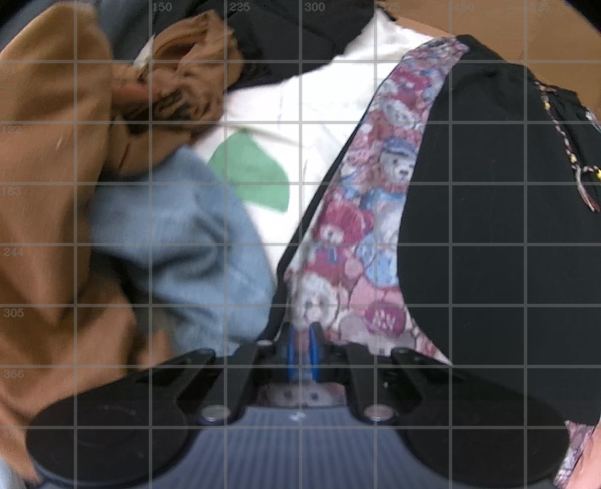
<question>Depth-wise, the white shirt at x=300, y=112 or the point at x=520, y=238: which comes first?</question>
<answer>The point at x=520, y=238 is closer.</answer>
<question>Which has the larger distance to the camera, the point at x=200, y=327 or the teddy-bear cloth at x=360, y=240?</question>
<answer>The teddy-bear cloth at x=360, y=240 is more distant.</answer>
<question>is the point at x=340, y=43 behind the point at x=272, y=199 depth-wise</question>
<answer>yes</answer>
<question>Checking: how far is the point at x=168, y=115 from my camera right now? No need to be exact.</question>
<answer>Around 7 inches.</answer>
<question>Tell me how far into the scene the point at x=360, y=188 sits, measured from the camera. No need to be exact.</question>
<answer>7 inches from the camera.</answer>
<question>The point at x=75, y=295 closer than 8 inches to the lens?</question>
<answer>yes</answer>
